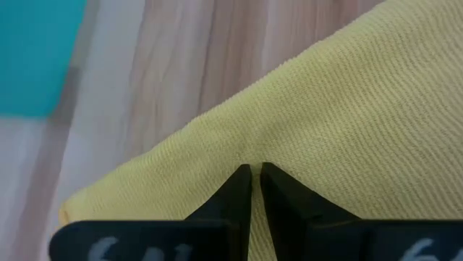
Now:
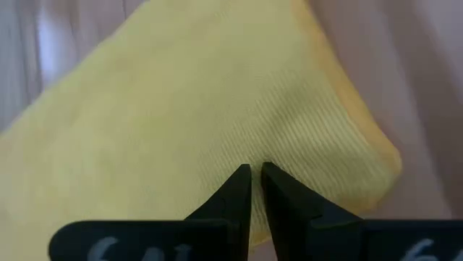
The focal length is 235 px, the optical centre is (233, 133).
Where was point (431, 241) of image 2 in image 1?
on the gripper
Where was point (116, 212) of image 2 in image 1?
out of view
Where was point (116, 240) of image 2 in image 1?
on the gripper
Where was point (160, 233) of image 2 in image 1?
on the gripper
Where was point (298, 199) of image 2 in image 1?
on the gripper
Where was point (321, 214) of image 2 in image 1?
on the gripper
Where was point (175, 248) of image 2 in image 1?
on the gripper
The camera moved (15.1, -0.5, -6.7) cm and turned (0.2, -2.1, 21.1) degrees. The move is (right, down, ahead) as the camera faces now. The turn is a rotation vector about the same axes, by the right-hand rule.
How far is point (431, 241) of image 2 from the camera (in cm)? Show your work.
In image 1: it moves with the camera, so can't triangulate
Depth ≈ 3.5 cm
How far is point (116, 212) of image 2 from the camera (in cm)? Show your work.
In image 1: out of view, so can't triangulate
Depth ≈ 14.2 cm
